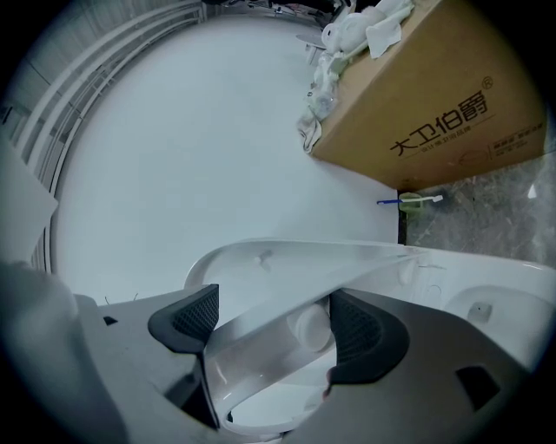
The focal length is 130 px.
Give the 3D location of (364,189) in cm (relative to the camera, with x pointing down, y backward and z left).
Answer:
(-15.8, -52.9, -40.4)

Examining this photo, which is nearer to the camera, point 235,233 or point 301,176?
point 235,233

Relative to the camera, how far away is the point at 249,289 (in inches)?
10.27

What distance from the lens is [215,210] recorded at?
41.9 centimetres

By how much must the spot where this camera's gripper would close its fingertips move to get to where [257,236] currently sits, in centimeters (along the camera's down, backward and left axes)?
(-1.1, -33.1, 5.6)

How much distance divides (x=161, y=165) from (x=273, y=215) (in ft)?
1.594

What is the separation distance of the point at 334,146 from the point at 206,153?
463 mm

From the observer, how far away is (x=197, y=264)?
0.799 ft

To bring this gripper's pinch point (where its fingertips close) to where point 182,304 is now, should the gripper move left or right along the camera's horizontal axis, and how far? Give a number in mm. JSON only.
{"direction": "left", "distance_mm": 39}

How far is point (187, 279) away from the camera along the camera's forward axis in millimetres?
237

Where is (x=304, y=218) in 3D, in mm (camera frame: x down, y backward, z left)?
(-21, -469, -102)

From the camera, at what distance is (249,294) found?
0.260 meters

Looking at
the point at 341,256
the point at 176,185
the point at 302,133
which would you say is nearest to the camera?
the point at 341,256

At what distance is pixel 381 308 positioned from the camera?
4.5 centimetres

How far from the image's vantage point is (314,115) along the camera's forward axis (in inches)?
16.14

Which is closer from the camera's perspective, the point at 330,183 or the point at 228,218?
the point at 228,218

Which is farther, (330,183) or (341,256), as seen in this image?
(330,183)

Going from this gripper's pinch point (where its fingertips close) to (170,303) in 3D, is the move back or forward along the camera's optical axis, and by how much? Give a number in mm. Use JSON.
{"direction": "back", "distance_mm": 57}

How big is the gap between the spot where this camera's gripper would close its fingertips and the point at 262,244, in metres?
0.150

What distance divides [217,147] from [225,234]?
0.328 metres

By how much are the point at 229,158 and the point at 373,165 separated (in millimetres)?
558

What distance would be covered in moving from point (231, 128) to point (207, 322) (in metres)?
0.601

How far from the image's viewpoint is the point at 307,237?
465 millimetres

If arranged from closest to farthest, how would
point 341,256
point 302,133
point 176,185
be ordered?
point 341,256 → point 176,185 → point 302,133

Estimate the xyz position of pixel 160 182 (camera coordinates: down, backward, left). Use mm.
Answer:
(-156, -389, 436)

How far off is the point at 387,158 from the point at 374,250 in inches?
14.69

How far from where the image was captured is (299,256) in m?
0.260
